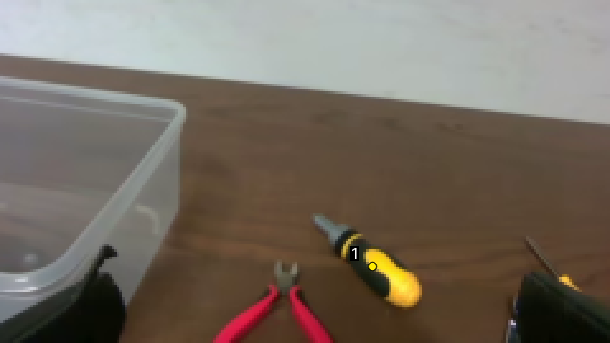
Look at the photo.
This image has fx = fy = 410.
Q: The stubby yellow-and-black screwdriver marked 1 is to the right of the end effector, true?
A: Yes.
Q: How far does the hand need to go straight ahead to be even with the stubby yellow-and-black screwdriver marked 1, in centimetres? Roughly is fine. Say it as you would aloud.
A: Seventeen centimetres.
